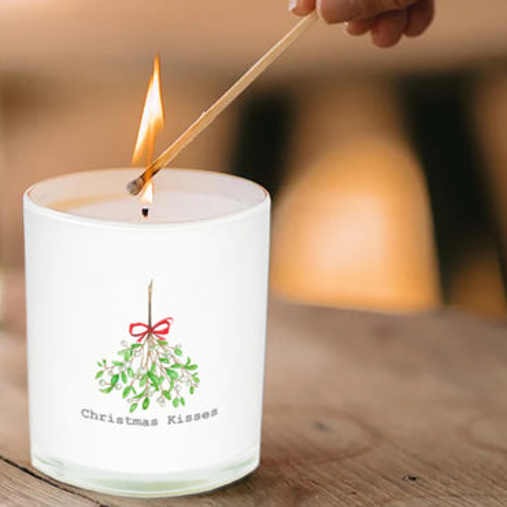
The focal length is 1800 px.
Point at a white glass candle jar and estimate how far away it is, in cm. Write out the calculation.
Location: (147, 330)
Edge pixels: (136, 174), (144, 495)
Apparent size = √((144 - 136)² + (495 - 174)²) = 321 px
Real size ≈ 10.1 cm
Distance = focal length · real size / apparent size = 1800 · 10.1 / 321 = 56.6 cm
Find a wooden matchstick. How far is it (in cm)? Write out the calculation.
Location: (224, 102)
Edge pixels: (129, 192), (315, 13)
Apparent size = √((315 - 129)² + (192 - 13)²) = 258 px
Real size ≈ 8.3 cm
Distance = focal length · real size / apparent size = 1800 · 8.3 / 258 = 57.9 cm
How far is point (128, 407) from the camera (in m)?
0.56
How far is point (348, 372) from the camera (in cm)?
70.2
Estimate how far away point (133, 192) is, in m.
0.58
